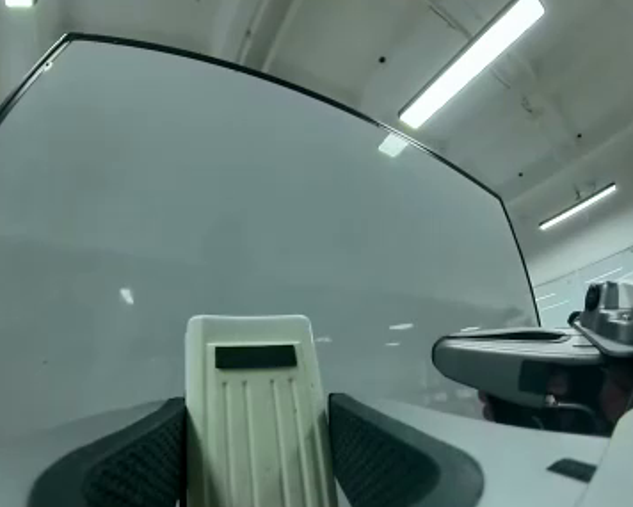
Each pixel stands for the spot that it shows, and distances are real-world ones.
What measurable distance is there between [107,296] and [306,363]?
0.208m

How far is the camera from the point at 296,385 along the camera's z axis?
0.307ft

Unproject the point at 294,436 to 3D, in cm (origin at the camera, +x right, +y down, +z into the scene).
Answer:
(-0.5, 6.5, 8.3)

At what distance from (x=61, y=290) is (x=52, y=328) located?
36mm

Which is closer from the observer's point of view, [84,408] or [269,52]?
[84,408]

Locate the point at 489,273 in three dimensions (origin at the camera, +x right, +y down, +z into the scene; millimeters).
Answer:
(408, 40, 606)

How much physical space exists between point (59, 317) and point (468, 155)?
436.2 centimetres

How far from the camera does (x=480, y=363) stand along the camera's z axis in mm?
148

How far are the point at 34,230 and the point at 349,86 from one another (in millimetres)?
2952

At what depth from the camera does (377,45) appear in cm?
215.6

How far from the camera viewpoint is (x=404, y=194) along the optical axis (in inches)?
20.63

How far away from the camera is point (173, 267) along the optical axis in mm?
239

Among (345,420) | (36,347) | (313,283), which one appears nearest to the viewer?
(345,420)

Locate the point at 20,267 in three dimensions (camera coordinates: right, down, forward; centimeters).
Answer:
(-27.0, 0.9, 15.4)

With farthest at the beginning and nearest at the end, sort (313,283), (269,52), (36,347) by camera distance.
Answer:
(269,52)
(313,283)
(36,347)

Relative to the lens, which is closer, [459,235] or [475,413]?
[475,413]

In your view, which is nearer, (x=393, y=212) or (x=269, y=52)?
(x=393, y=212)

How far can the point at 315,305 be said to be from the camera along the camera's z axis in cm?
31.1

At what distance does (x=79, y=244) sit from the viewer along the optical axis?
0.195m

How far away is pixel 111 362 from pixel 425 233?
520 mm

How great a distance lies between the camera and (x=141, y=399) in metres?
0.176

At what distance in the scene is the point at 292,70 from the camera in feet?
7.410

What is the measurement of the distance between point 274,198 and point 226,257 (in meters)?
0.112
